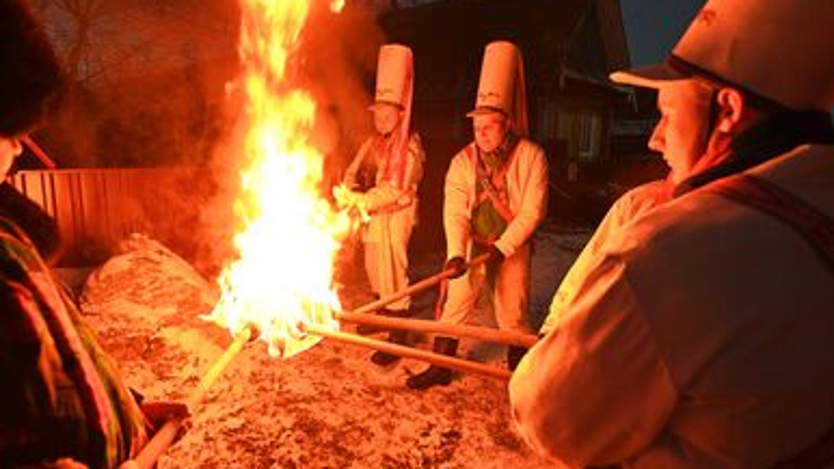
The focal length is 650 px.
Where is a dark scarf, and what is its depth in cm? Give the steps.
Position in the image: (765, 145)
Edges: (673, 191), (830, 115)
Apparent size = √((830 − 673)² + (191 − 115)²) = 174 px
Actual size ≈ 25.1 cm
Depth = focal length × actual size / apparent size = 650 × 25.1 / 174 = 93.8 cm
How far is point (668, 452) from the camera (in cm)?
87.9
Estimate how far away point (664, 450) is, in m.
0.88
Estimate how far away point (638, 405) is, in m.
0.87
